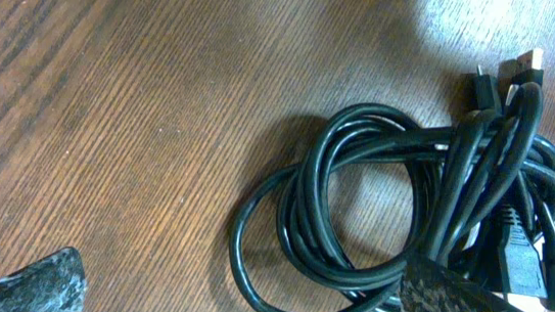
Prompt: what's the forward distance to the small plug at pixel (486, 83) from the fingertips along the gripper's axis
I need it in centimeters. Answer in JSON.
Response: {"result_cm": 10.5}

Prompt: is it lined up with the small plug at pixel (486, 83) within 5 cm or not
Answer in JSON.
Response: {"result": false}

